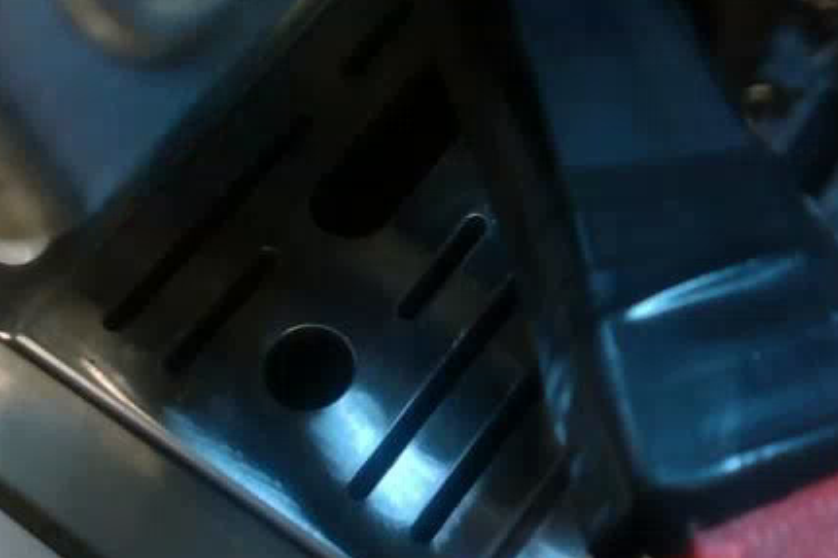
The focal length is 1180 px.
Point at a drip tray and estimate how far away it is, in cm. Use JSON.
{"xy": [304, 374], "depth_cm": 24.7}
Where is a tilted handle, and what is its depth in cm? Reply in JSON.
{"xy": [704, 255], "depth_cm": 9.6}
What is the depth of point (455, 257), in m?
0.257
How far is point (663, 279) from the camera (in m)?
0.094
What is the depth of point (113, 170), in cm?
6.5
